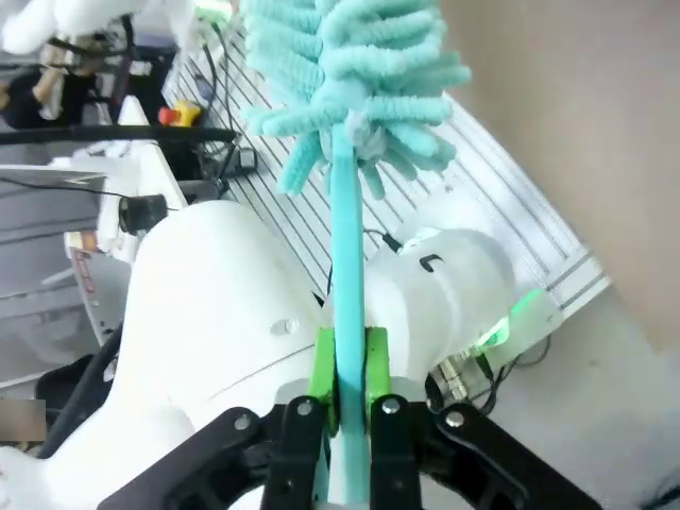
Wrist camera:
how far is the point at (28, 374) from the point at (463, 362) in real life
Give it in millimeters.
Just about 2992mm.
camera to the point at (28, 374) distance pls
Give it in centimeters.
The point at (28, 374) sits about 205.6cm away.
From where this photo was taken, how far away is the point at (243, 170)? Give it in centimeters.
73.7cm or so.
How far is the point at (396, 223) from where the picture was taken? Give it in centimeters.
About 55.8cm.
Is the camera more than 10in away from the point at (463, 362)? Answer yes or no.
yes
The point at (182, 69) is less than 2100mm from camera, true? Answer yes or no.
yes
